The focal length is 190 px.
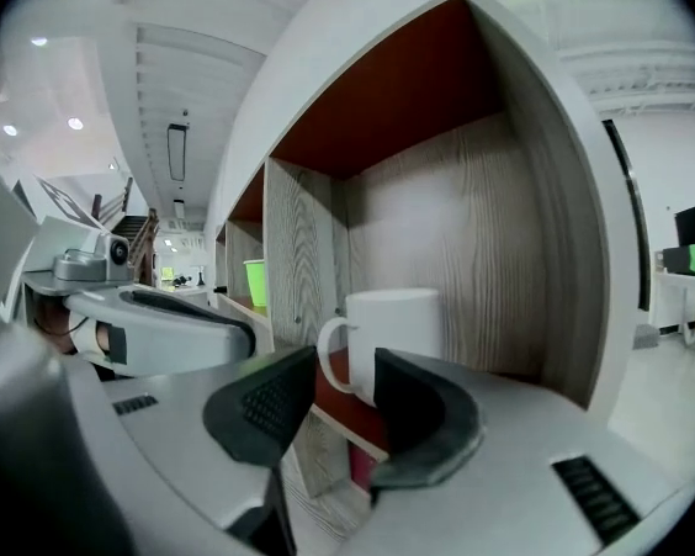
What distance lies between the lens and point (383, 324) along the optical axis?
0.129 metres

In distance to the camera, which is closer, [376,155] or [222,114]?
[376,155]

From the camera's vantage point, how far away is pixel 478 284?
0.163 m

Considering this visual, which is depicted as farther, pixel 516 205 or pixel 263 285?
pixel 263 285

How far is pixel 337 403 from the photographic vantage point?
15.2 cm

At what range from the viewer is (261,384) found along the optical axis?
5.5cm

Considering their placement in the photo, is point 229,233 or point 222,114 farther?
point 222,114

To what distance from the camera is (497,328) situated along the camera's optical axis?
0.496ft

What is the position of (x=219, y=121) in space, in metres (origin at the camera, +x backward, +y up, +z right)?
(-1.439, 1.735, -1.469)

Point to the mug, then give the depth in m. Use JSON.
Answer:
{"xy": [391, 333], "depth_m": 0.128}

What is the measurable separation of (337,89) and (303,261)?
0.189 meters

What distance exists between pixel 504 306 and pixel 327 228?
0.235 meters

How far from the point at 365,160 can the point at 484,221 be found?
171mm

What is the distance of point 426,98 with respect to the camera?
115 millimetres

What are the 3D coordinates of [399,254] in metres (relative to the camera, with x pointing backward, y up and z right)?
(-0.227, 0.029, 0.066)

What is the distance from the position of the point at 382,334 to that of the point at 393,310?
0.020 m

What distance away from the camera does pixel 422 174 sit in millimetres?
192

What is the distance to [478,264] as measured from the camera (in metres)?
0.161
